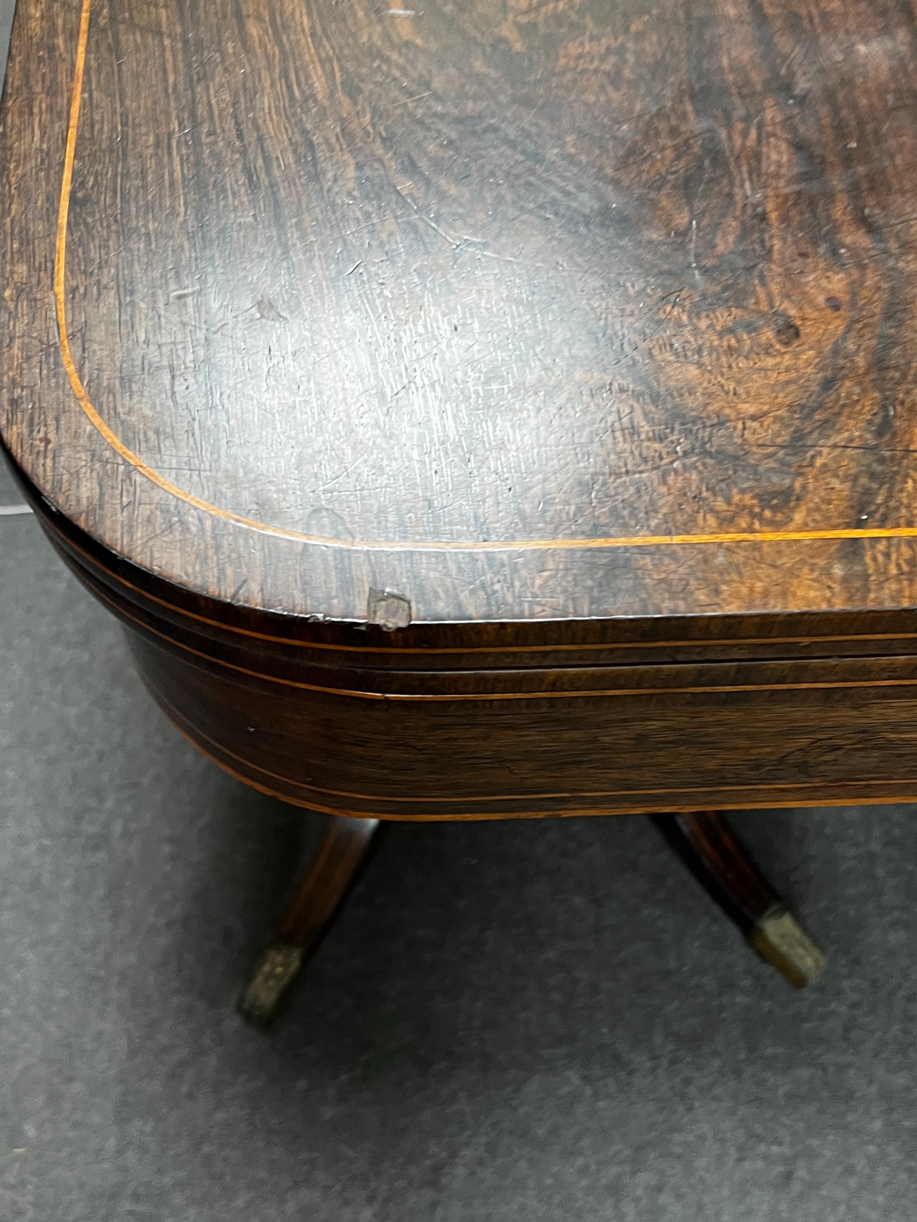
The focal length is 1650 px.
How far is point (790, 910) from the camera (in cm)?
131.1
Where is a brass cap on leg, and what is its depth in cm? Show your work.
Location: (270, 983)
Endpoints: (249, 1021), (290, 946)
Apparent span = √((290 - 249)² + (1021 - 946)²) = 85 px
Physical span ≈ 6.5 cm
Depth = focal length × physical span / apparent span = 1650 × 6.5 / 85 = 126.2 cm
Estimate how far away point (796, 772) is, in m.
0.990
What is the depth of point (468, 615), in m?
0.859
